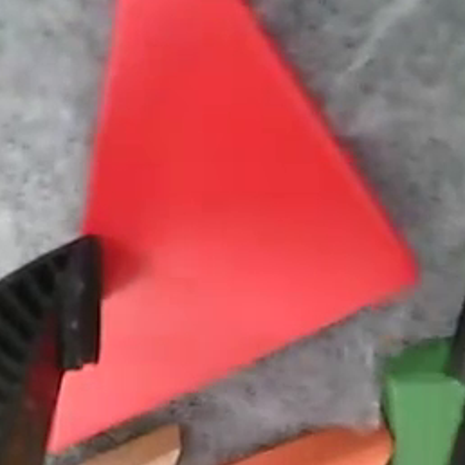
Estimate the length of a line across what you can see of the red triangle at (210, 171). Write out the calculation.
Actual size ~ 3.8 cm
Edges: (93, 154), (373, 195)
Size in pixels = sqrt((373 - 93)**2 + (195 - 154)**2) = 283 px
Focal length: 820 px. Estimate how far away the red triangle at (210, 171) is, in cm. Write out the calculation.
Depth = focal length * actual size / size in pixels = 820 * 3.8 / 283 = 11.0 cm
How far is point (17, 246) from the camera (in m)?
0.126
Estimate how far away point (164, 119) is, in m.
0.108
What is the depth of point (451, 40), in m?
0.109
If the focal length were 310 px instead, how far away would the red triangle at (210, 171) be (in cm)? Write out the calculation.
Depth = focal length * actual size / size in pixels = 310 * 3.8 / 283 = 4.2 cm
